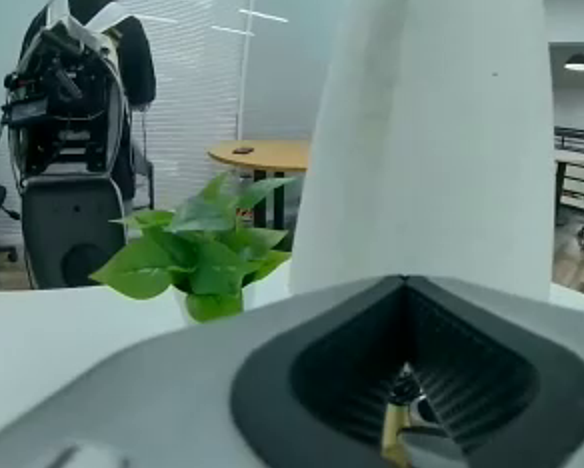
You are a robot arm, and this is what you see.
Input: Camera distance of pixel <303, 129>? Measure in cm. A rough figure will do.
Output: 251
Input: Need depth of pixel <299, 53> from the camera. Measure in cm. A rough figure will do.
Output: 221
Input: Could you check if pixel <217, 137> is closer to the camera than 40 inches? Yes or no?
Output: No.
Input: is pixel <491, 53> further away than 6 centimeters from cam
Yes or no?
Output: Yes.
